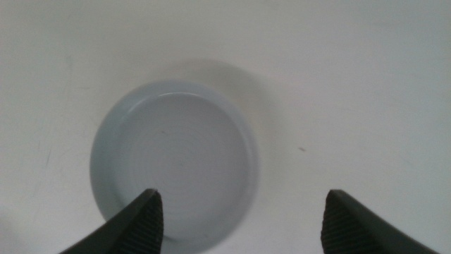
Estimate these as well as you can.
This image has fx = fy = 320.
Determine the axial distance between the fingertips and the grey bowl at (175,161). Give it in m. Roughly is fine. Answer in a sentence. Only counting the approach direction, the grey bowl at (175,161) is forward of the fingertip plane by 0.20 meters.
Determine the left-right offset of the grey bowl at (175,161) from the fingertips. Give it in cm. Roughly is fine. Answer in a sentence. The left/right displacement of the grey bowl at (175,161) relative to the tool tip is 6 centimeters to the left.
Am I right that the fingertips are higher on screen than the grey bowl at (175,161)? No.
